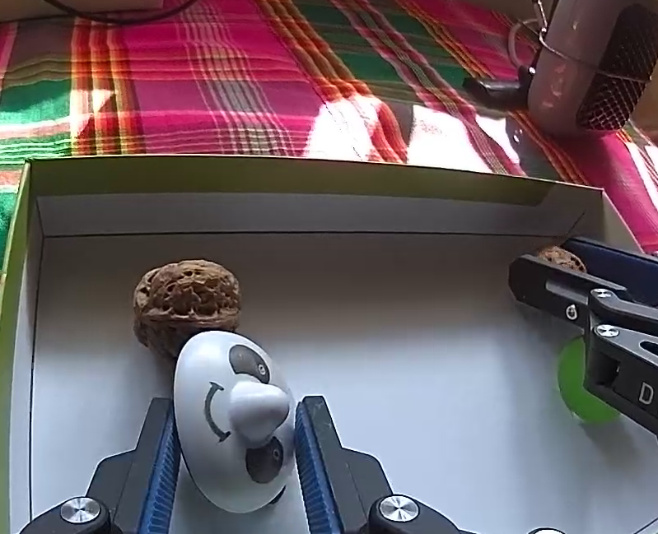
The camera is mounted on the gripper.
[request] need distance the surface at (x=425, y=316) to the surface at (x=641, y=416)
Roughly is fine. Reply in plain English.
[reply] 9cm or so.
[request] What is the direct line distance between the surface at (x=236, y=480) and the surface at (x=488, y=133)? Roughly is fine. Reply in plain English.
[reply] 25cm
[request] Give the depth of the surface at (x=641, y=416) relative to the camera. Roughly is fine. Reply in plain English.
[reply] Approximately 11cm.
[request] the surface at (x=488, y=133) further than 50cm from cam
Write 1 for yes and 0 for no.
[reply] 0
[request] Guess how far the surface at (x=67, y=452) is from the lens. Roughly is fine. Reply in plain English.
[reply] It's about 11cm away.
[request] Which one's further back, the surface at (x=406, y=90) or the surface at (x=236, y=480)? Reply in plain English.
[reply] The surface at (x=406, y=90) is the more distant one.
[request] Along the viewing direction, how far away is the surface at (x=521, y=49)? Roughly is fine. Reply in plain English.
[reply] Its depth is about 43cm.
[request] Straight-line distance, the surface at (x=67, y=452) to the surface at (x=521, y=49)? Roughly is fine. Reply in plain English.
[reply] Looks like 48cm.
